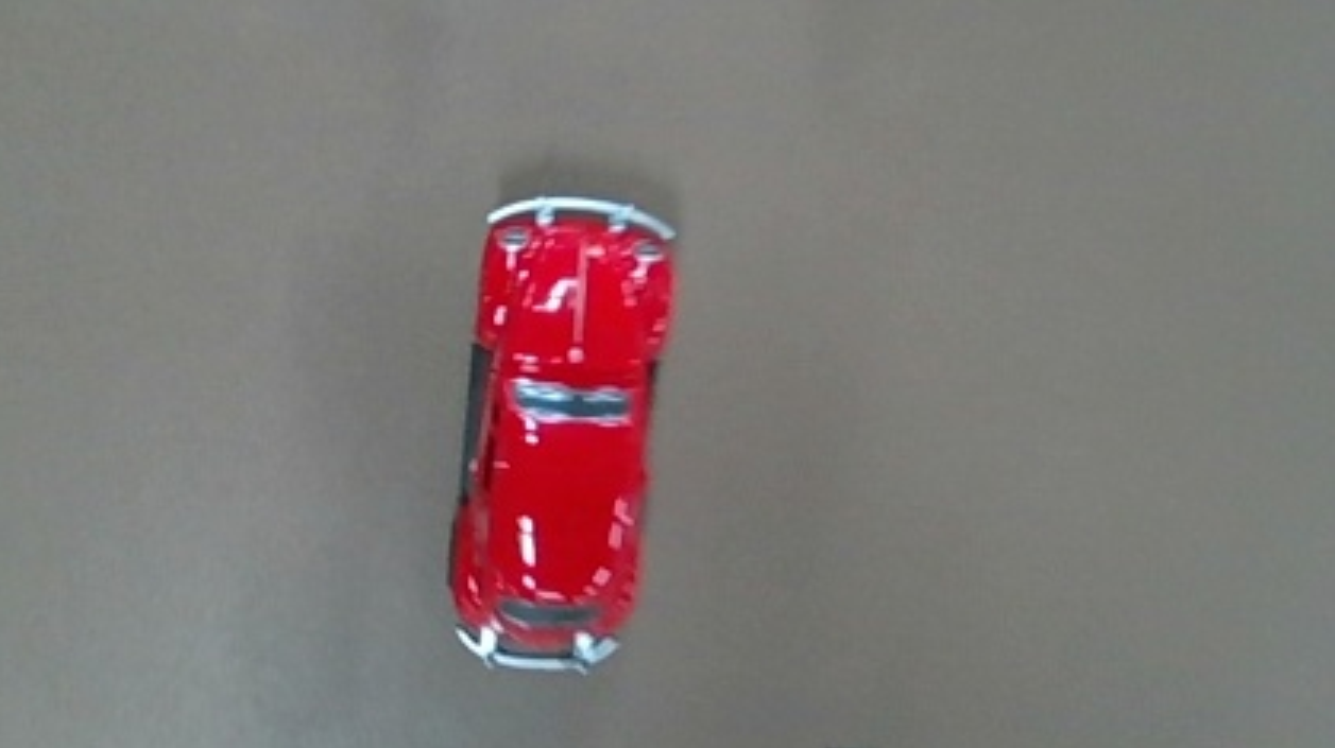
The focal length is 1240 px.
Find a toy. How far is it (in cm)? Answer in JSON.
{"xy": [559, 437], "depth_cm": 27.6}
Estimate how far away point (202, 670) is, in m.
0.311
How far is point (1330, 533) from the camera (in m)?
0.324
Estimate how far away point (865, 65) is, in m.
0.292
